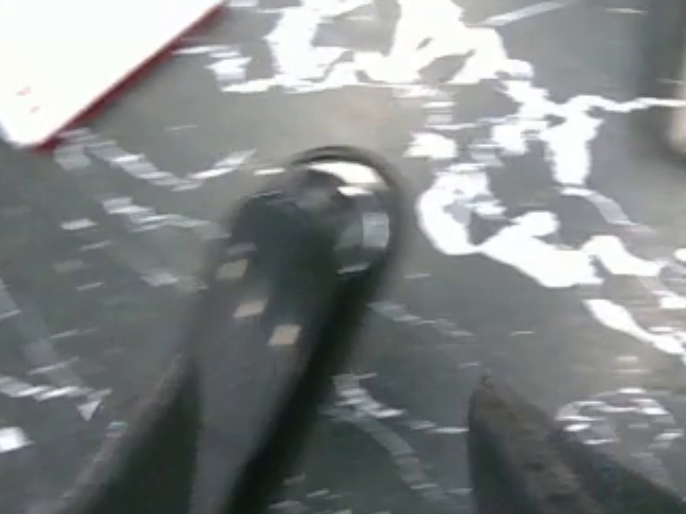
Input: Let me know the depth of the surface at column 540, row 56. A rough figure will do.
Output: Approximately 26 centimetres.
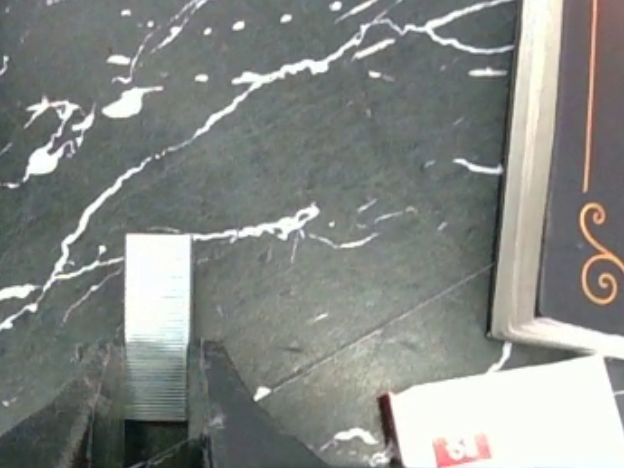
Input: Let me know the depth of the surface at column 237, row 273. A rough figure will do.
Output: Approximately 16 centimetres.
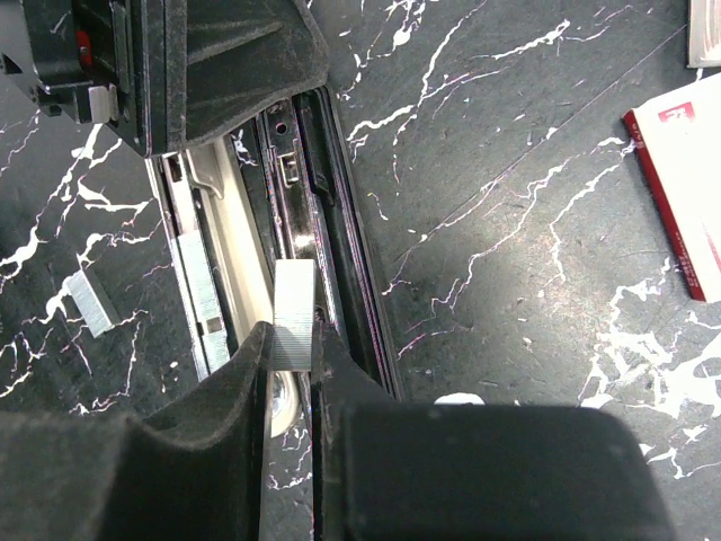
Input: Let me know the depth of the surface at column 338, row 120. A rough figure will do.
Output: Approximately 20 centimetres.
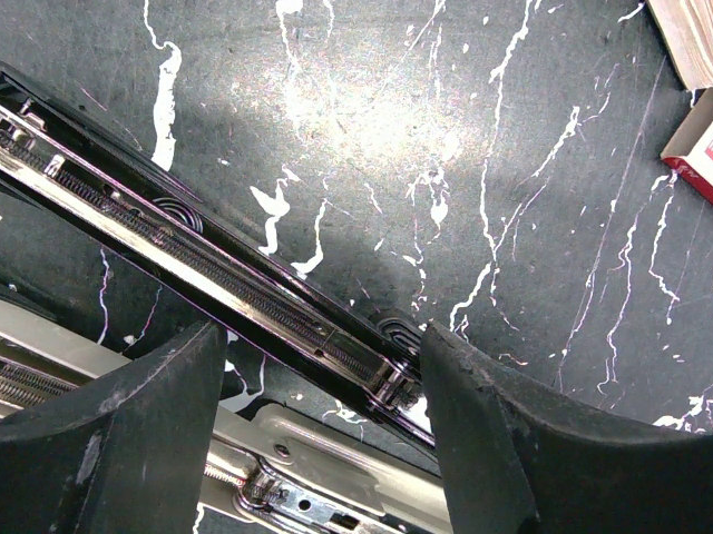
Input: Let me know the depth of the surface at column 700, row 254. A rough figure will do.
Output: Approximately 20 centimetres.
